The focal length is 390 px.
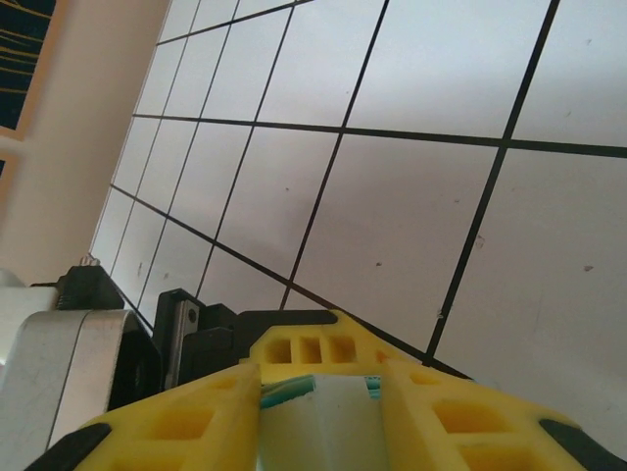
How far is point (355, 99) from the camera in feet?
0.773

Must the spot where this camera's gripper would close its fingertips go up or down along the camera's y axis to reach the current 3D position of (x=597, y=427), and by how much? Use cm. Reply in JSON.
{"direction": "down", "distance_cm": 2.7}

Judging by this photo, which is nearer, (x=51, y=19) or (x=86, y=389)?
(x=86, y=389)

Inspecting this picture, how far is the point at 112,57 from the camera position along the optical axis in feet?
1.788

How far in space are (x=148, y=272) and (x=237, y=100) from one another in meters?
0.191

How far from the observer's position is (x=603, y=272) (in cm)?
13.3

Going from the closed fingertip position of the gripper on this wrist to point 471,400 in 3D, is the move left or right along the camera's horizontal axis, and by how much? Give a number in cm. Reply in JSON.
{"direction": "right", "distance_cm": 2.7}

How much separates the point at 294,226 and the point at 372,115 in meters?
0.083

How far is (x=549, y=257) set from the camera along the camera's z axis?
14.6 centimetres

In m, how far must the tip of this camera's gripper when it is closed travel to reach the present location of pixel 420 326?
0.095

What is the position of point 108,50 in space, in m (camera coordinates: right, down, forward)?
(-0.289, -0.266, 0.541)

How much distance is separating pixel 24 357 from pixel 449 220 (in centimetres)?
16.0

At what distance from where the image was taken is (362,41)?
9.51 inches

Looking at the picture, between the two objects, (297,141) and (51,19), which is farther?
(51,19)

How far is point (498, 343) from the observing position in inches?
5.99

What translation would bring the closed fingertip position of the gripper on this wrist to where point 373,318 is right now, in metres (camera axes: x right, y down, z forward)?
(0.028, 0.005, 0.101)

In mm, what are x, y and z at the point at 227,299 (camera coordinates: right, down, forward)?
(-63, 44, 284)

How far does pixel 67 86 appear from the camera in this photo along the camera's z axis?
52.4cm

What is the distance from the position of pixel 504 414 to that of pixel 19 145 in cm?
63.3

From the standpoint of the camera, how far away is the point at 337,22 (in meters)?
0.264

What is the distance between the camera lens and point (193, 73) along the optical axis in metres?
0.415

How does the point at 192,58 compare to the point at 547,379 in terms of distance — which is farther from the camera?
the point at 192,58

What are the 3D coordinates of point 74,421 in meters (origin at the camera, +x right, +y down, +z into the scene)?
(-0.051, 0.039, 0.082)

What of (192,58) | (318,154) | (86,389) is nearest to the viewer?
(86,389)

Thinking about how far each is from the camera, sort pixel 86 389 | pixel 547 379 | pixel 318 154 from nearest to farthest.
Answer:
pixel 86 389 → pixel 547 379 → pixel 318 154

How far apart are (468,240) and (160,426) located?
142mm

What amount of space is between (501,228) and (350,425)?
11.6 cm
